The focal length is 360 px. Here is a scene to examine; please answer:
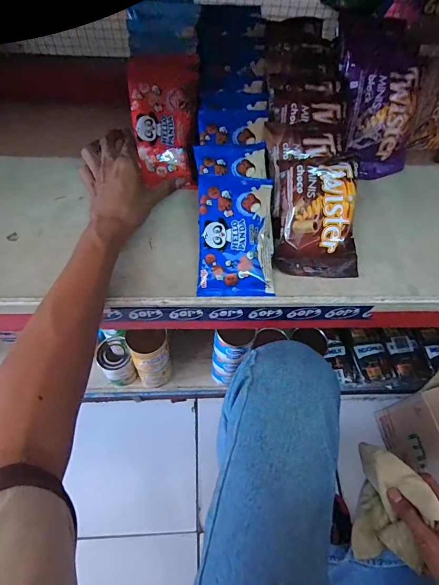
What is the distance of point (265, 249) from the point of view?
425 mm

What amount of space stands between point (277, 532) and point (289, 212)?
1.079ft

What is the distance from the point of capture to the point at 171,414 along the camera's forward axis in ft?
4.781

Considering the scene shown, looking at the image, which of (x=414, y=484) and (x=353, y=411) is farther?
(x=353, y=411)

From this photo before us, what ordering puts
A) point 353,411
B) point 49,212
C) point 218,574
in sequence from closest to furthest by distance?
1. point 218,574
2. point 49,212
3. point 353,411

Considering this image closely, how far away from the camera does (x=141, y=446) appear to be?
136.9 centimetres

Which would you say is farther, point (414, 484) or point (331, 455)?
point (414, 484)

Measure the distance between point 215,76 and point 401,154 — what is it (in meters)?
0.282

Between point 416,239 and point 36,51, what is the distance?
61.4 centimetres

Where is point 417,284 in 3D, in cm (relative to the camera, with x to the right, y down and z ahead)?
(24.6, -1.0, 44.4)

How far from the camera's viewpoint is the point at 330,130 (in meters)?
0.463

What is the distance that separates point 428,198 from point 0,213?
57.7cm

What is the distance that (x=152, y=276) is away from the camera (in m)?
0.423

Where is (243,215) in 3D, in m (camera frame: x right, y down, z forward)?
(0.028, -0.092, 0.424)

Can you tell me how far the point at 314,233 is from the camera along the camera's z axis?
1.418 feet

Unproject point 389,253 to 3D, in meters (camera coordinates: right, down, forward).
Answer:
(0.221, -0.051, 0.465)

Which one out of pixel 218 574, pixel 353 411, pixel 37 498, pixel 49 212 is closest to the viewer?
pixel 37 498

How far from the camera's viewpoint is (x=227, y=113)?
477mm

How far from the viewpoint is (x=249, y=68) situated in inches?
19.65

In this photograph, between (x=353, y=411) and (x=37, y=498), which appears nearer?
(x=37, y=498)

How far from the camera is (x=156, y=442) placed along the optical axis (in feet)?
4.599

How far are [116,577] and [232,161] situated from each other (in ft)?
2.496

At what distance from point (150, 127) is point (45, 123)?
0.710ft
